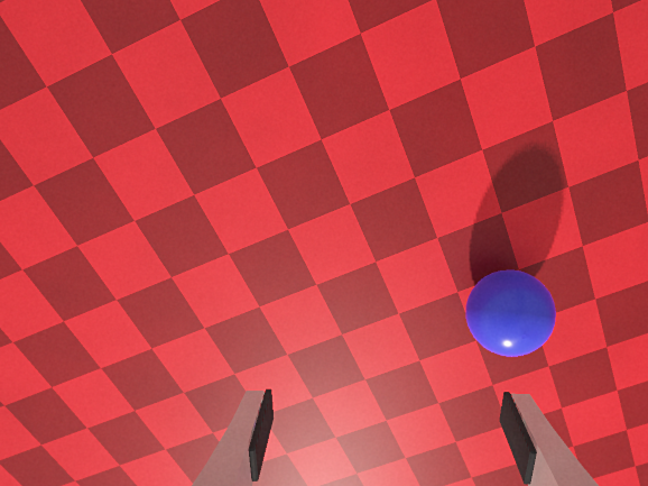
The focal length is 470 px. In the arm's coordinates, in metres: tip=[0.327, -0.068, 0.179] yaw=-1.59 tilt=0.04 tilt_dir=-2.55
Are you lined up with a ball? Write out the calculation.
Ball: at (510, 313)
Where the gripper would land: (374, 284)
Error right in the image ≈ 0.056 m
Error up in the image ≈ 0.005 m, ignoring height (the point only appears below the landing spot because of the viewpoint)
Image right, in the arm's axes = (cos(yaw), sin(yaw)) = (cos(-1.59), sin(-1.59)) = (-0.019, -1.000)
Image up, in the arm's axes = (-sin(yaw), cos(yaw)) = (1.000, -0.019)
Move = error right × image right + error up × image up = 0.056 × (-0.019, -1.000) + 0.005 × (1.000, -0.019) = (0.004, -0.056) m
Target = tip + move = (0.327, -0.068) + (0.004, -0.056) = (0.331, -0.124) m
Distance to move = √(0.004² + (-0.056)²) = 0.056 m
Lined up (within 0.02 m)? 0.056 ≥ 0.02, so no
